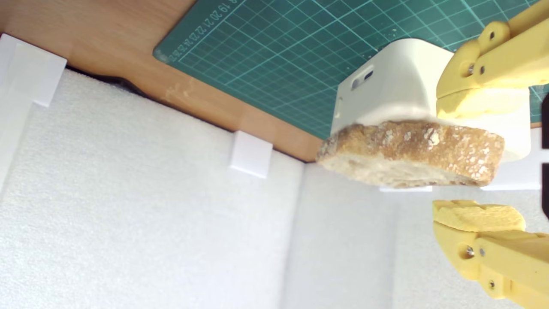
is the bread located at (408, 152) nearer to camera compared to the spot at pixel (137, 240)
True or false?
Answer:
True.
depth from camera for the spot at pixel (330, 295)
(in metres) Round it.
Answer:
0.47 metres.
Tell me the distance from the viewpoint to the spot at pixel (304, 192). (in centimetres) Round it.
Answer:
57 centimetres.
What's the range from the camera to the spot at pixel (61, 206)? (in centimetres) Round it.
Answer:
38 centimetres.
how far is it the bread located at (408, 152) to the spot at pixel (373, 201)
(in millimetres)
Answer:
261 millimetres.
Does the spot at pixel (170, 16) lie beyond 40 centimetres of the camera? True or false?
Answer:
False.
